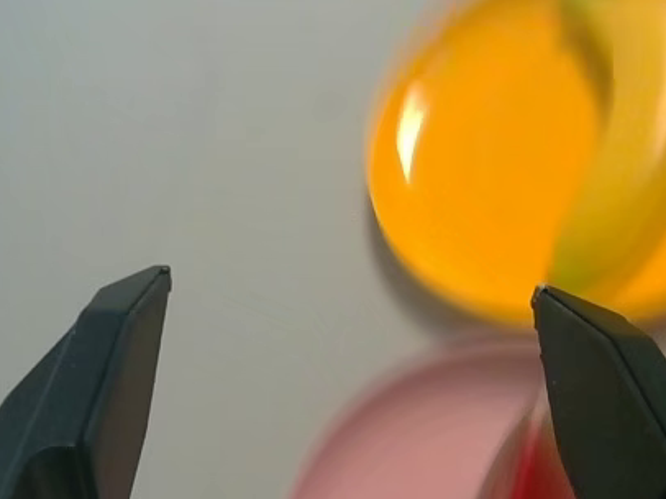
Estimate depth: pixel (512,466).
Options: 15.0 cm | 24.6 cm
24.6 cm
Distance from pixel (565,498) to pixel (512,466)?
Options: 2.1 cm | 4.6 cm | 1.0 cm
2.1 cm
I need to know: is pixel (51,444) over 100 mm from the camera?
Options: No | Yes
No
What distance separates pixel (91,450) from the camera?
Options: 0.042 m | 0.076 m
0.076 m
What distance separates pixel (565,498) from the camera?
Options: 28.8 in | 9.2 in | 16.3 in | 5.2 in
9.2 in
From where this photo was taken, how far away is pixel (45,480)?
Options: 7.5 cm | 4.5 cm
7.5 cm
